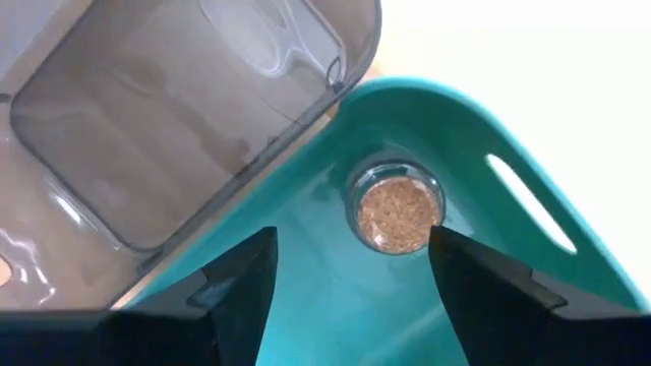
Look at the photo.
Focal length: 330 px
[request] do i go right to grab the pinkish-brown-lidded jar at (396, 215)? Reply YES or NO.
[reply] YES
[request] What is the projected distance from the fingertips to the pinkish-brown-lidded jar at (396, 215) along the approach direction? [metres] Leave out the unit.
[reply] 0.015
